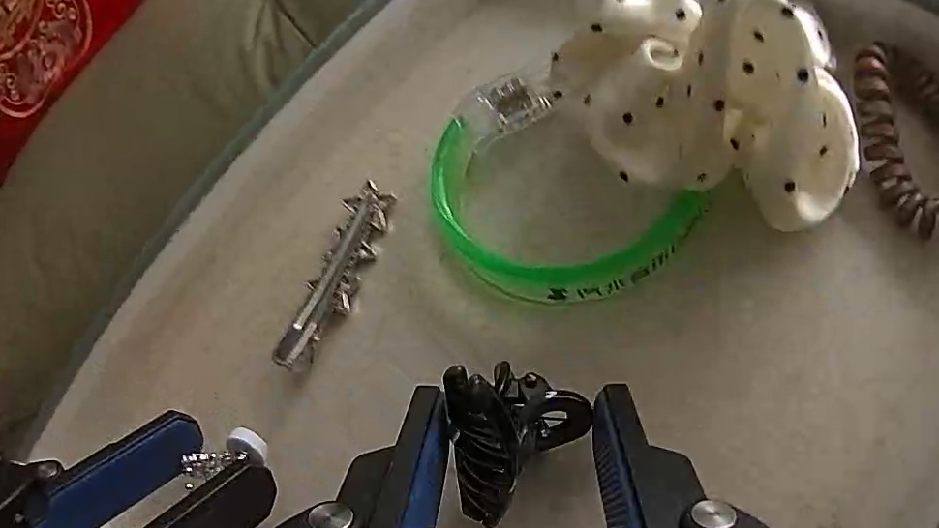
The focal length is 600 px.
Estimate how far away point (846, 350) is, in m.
0.124
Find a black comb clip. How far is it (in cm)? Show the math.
Location: (509, 418)
Opposite edges: (443, 376), (529, 460)
Apparent size = √((529 - 443)² + (460 - 376)²) = 120 px
True size ≈ 2.4 cm
Depth = focal length × true size / apparent size = 600 × 2.4 / 120 = 12.0 cm
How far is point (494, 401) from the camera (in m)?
0.114
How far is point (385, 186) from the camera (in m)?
0.184
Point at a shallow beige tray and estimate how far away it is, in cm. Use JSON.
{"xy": [832, 374], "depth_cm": 12.3}
